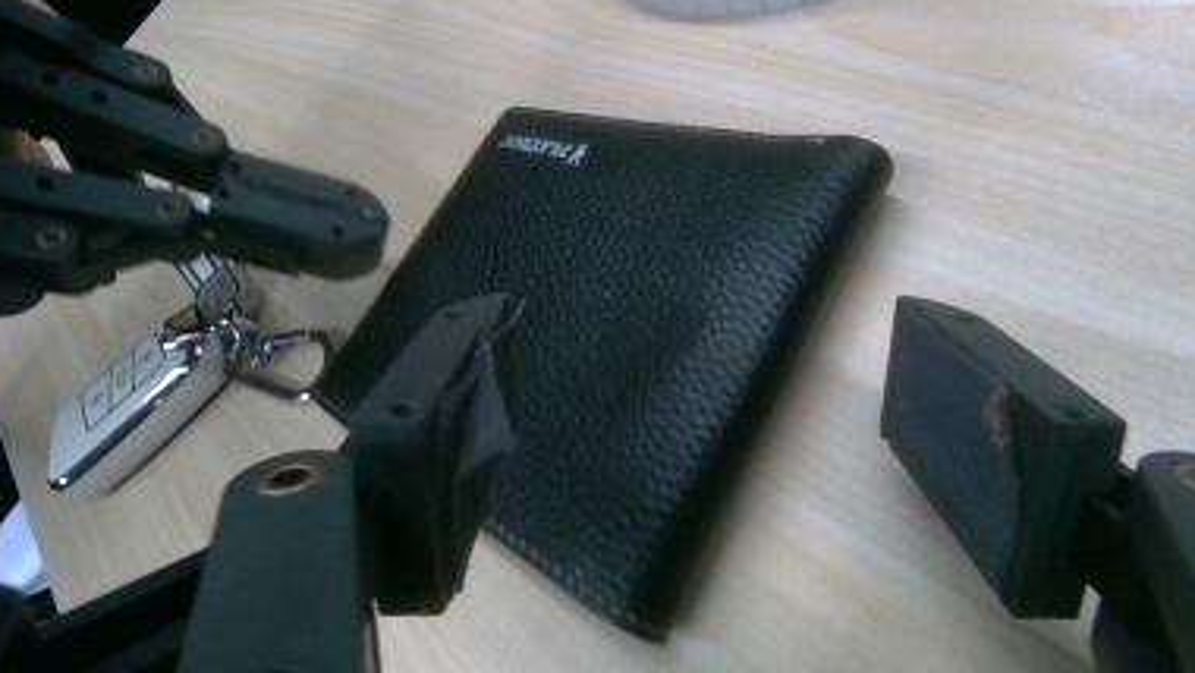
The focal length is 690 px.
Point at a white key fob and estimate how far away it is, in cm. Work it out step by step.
Pixel: (130, 410)
Opposite edges: (51, 480), (218, 337)
Span in pixels = √((218 − 51)² + (480 − 337)²) = 220 px
Physical span ≈ 6.9 cm
Distance from the camera = focal length × physical span / span in pixels = 690 × 6.9 / 220 = 21.6 cm
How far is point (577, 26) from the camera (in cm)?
22.0
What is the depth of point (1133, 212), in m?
0.120
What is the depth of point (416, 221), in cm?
21.2
